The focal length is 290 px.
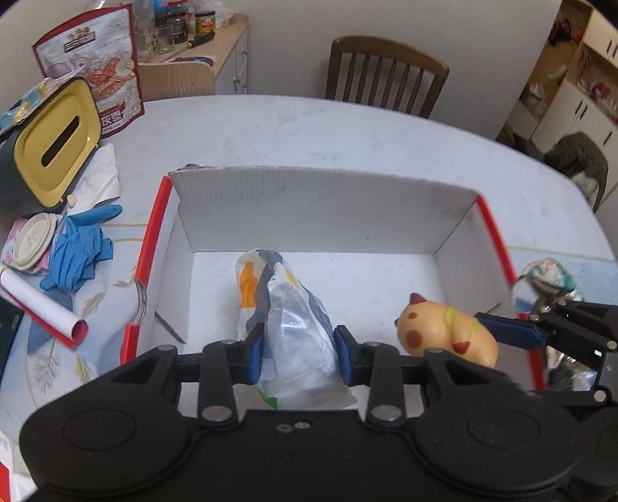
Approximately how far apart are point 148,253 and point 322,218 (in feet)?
0.486

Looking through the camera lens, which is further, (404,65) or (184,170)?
(404,65)

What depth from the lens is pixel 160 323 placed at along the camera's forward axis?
0.176 meters

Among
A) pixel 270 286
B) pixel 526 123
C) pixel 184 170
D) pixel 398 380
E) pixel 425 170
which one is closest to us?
pixel 398 380

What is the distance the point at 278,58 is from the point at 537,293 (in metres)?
1.079

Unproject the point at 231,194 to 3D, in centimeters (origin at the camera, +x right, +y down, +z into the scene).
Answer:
(-5.7, -5.5, 22.0)

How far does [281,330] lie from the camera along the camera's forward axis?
0.415 feet

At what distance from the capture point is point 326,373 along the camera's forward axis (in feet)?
0.390

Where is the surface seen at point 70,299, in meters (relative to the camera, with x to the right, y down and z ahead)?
(-0.249, 0.039, 0.231)

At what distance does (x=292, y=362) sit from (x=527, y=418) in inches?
3.75

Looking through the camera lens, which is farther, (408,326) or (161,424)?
(408,326)

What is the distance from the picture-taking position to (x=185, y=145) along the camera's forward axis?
0.368 m

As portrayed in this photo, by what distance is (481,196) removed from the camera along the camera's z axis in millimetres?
223

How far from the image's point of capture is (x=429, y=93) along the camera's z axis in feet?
2.841

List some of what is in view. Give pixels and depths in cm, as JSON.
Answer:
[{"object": "crinkled plastic snack bag", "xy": [286, 309], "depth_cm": 13.3}, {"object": "open cardboard box", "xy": [320, 209], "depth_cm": 24.2}]

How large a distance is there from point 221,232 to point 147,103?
0.392m

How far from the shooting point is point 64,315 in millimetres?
201

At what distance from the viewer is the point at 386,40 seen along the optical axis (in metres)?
0.732
